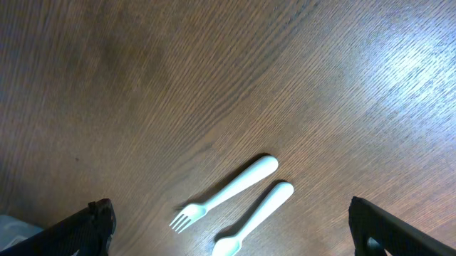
jaw tip to the fork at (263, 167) distance:
15.7 cm.
